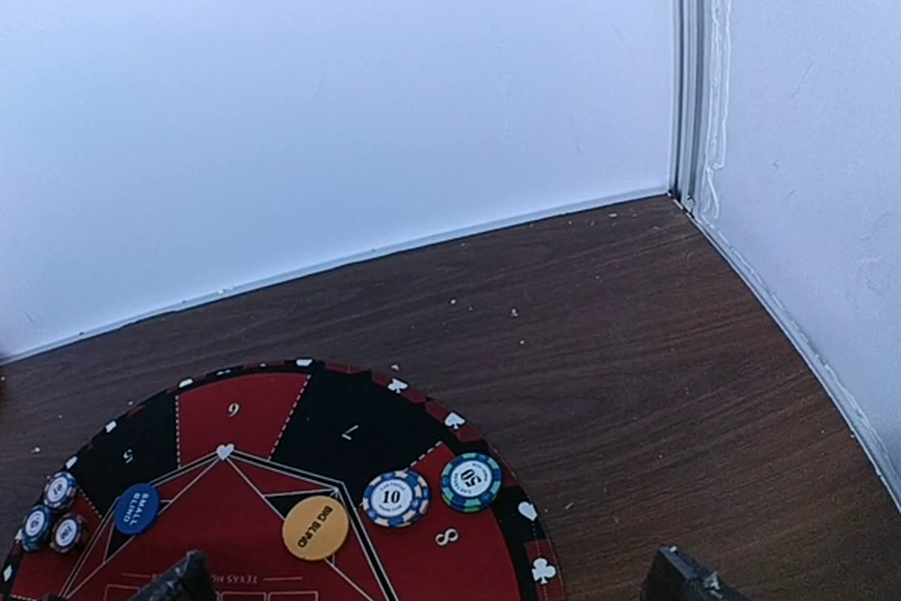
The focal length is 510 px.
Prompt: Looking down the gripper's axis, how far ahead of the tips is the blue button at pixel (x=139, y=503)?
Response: I'd say 204 millimeters.

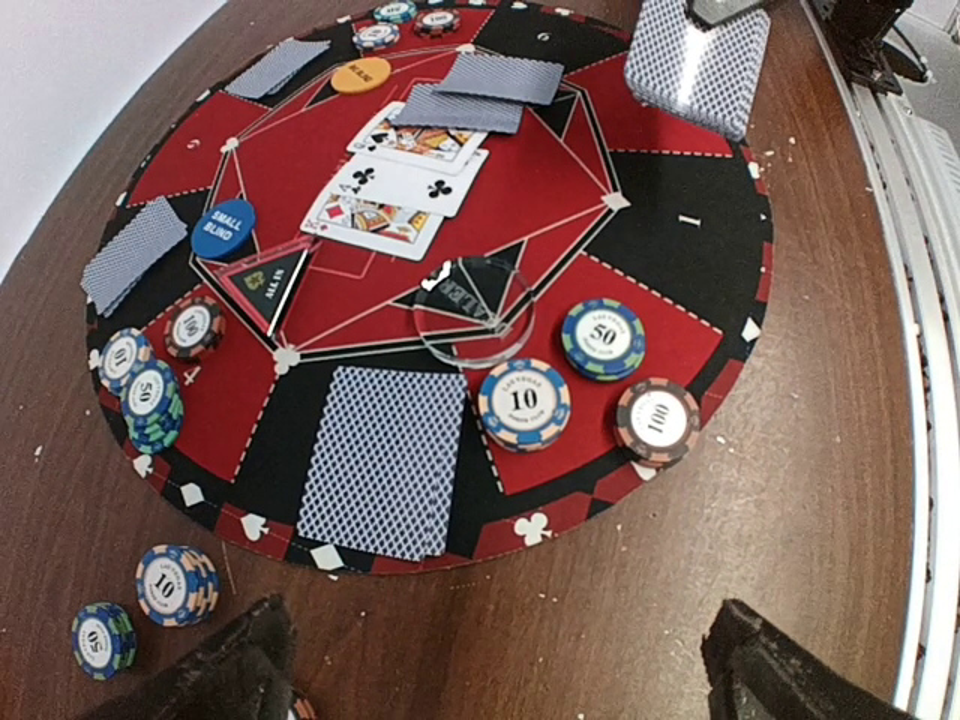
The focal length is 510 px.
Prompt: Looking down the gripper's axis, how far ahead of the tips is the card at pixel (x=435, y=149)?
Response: I'd say 267 millimeters.

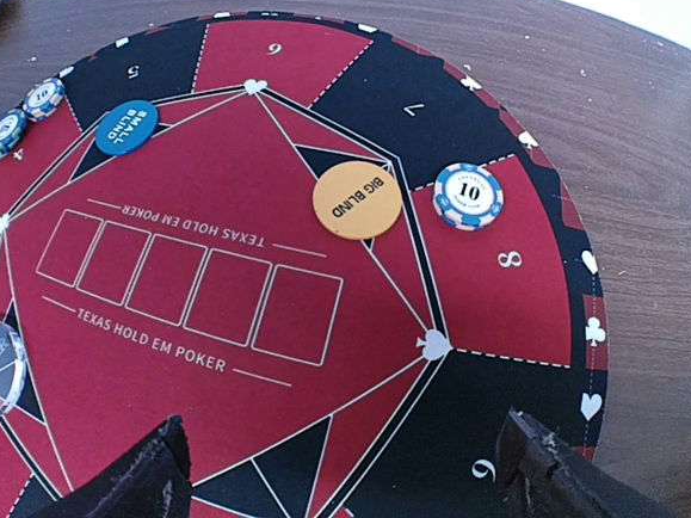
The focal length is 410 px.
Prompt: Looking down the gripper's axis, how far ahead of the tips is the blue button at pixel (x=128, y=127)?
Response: I'd say 191 millimeters.

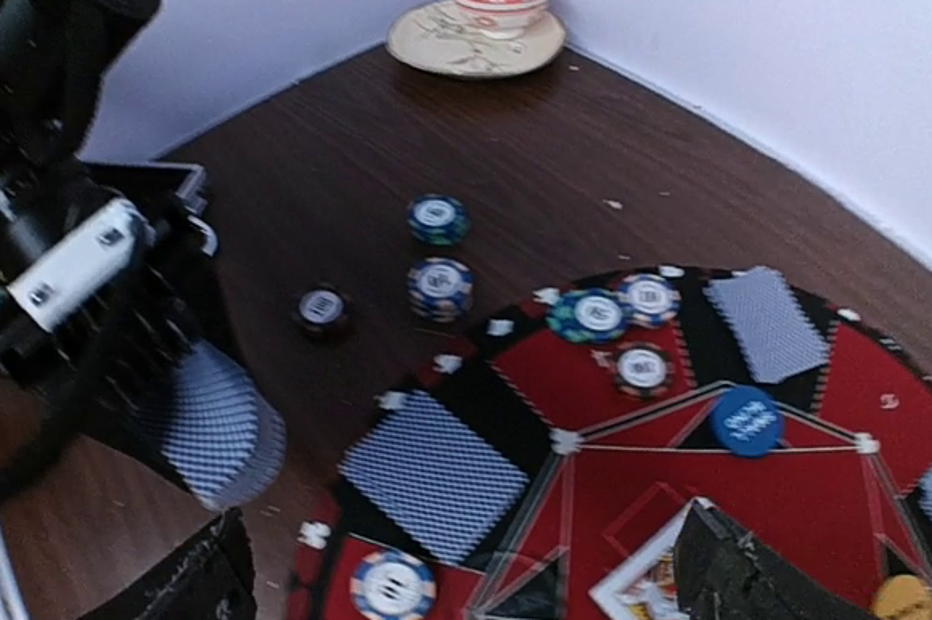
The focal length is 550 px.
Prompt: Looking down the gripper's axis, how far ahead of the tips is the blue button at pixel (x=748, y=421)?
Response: I'd say 167 millimeters.

